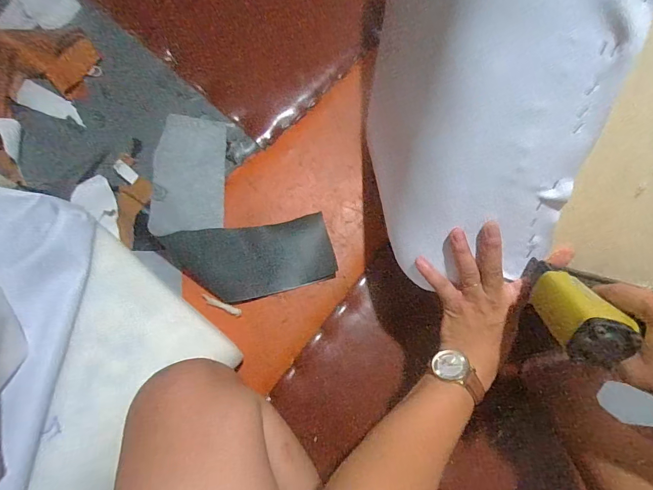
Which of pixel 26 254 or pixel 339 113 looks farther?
pixel 339 113

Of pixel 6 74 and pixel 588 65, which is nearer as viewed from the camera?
pixel 588 65

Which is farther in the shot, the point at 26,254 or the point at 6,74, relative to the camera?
the point at 6,74

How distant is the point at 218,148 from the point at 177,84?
0.152 metres

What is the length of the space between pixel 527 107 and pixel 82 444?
607 mm

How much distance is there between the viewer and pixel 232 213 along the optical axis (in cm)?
62.3

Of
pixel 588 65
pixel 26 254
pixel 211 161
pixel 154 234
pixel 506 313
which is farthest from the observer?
pixel 211 161

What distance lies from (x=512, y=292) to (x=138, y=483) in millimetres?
429

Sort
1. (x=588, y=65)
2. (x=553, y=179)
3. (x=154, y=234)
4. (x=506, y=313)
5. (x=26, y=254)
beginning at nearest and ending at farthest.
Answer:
(x=588, y=65), (x=553, y=179), (x=506, y=313), (x=26, y=254), (x=154, y=234)

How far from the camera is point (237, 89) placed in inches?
27.37

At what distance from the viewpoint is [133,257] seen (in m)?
0.524

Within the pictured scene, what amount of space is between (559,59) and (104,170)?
65.2cm

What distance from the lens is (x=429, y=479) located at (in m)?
0.333

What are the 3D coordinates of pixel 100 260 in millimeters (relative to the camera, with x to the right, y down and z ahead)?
(-296, 20, 504)

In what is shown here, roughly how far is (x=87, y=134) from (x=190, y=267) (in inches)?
12.10

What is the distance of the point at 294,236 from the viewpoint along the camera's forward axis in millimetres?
625

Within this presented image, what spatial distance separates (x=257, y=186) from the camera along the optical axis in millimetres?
637

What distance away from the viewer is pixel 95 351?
1.565 feet

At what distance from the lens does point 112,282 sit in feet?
1.638

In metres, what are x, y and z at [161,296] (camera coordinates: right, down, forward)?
(-0.222, 0.069, 0.516)

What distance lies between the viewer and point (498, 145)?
1.195ft

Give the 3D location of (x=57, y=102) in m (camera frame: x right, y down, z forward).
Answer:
(-0.470, -0.249, 0.675)

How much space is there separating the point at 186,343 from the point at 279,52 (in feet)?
1.782
